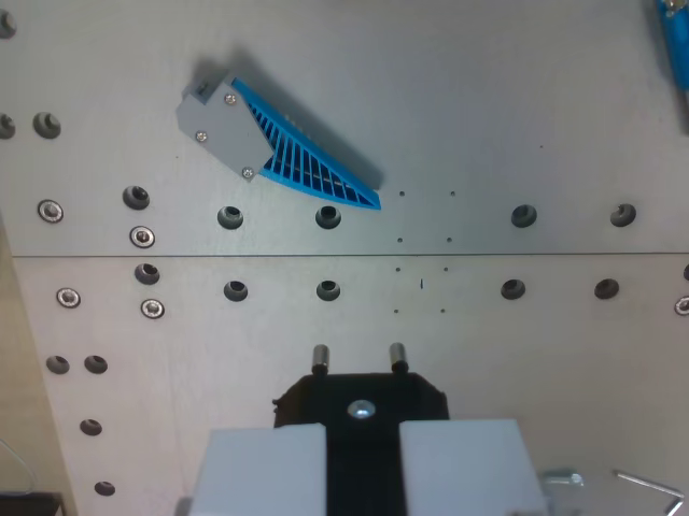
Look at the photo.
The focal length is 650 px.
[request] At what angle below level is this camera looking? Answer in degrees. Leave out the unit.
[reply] 63
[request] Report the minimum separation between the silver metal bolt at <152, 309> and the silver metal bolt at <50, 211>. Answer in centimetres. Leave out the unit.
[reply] 8
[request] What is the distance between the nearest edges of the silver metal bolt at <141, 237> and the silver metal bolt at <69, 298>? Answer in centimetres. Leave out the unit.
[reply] 6
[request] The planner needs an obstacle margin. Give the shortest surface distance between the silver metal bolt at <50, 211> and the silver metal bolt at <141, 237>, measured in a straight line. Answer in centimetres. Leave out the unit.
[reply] 5
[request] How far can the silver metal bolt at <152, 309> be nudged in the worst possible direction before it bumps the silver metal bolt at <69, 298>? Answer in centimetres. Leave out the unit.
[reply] 4
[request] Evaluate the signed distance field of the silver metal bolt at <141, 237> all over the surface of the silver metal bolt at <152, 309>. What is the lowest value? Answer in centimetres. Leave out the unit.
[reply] 5
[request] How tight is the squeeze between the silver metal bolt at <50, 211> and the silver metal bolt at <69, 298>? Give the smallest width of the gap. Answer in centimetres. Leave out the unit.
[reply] 6
